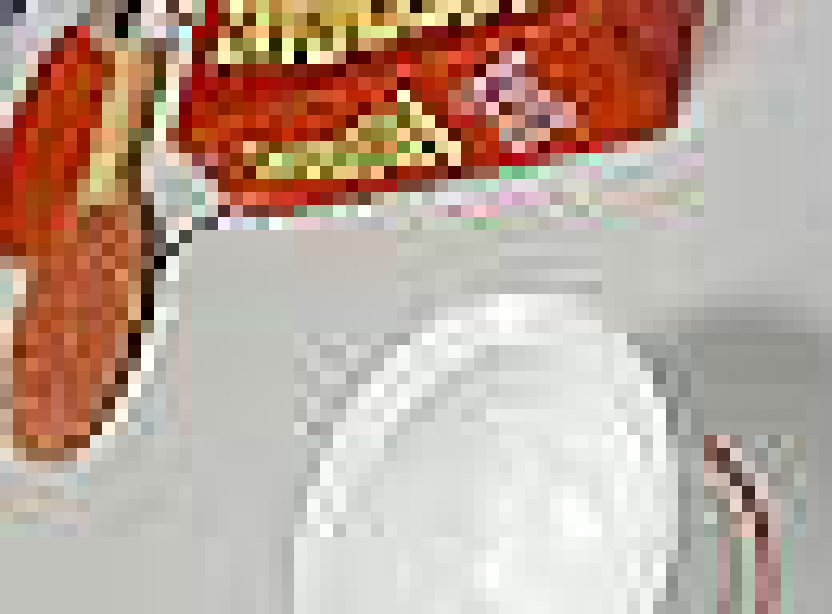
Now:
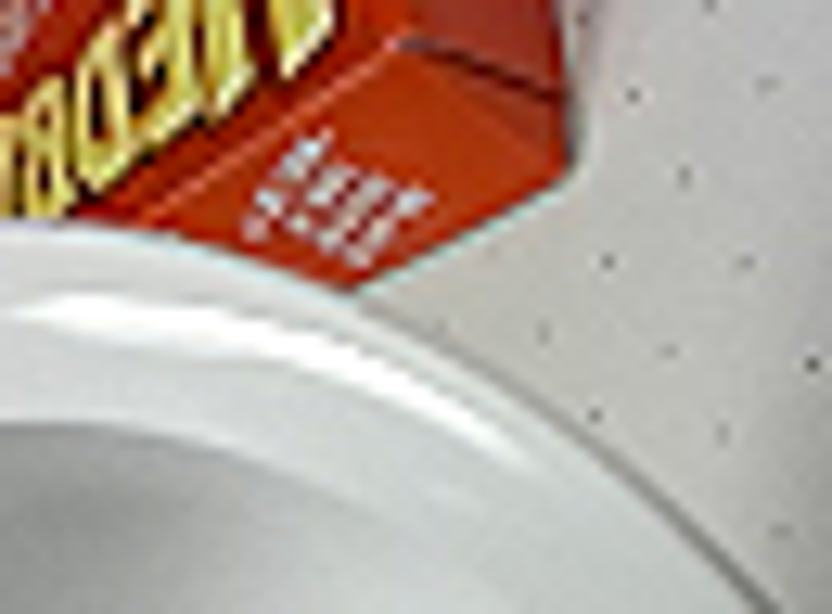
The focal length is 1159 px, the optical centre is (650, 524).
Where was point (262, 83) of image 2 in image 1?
[499, 12]
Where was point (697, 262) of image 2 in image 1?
[723, 202]
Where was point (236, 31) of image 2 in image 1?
out of view
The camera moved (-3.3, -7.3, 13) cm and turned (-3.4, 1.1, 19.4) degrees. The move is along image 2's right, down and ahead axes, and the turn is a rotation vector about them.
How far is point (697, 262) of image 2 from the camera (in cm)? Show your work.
Same point in image 1: (723, 202)
Lens distortion: small
Without the rotation = (723, 202) rotated by (3.4, -1.1, -19.4) degrees = (577, 126)
Parallax in y = 126 - 262 = -136 px
Pixels from centre = 126 - 524 = -398 px
Depth = (focal length * move down - pixels from centre * move ahead) / parallax = (1159 * (-7.3) - (-398) * 13) / (-136) = (-8460.7 - (-5174)) / (-136) = -3286.7 / (-136) = 24.2 cm
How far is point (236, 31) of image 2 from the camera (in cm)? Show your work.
Same point in image 1: out of view, so can't triangulate
Depth by eye ~ 25.4 cm
